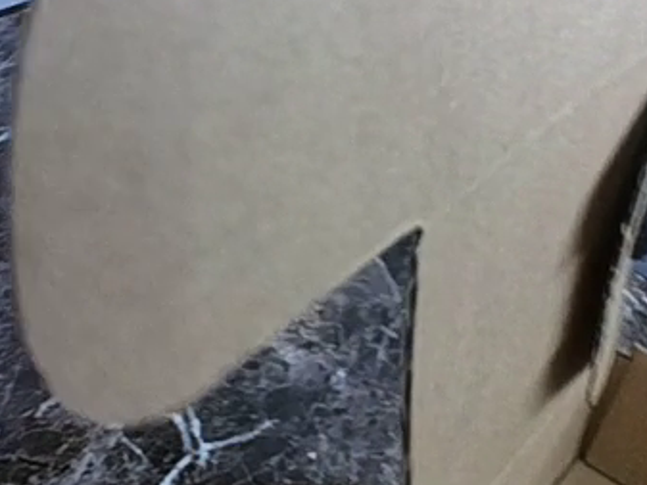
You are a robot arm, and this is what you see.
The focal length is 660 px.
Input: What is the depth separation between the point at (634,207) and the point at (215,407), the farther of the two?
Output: Approx. 0.199 meters
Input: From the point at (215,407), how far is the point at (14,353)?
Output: Approx. 0.110 meters
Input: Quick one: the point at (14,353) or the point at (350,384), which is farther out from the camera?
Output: The point at (350,384)
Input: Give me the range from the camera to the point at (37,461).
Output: Approx. 0.284 meters
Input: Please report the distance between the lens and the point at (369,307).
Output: Approx. 0.433 meters
